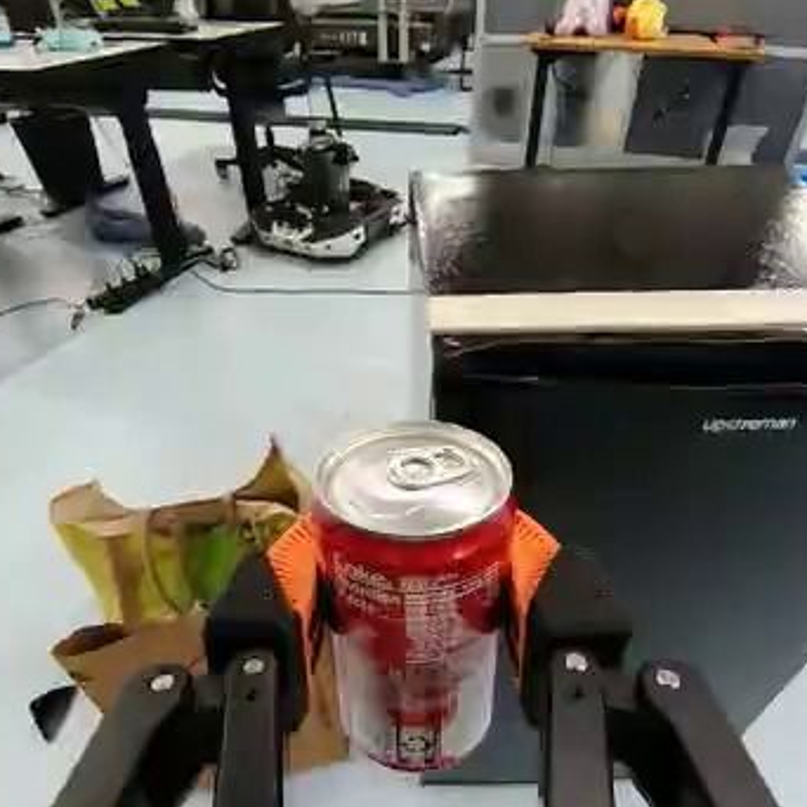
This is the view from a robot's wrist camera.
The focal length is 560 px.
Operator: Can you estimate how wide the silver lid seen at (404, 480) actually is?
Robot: About 5.6 cm across.
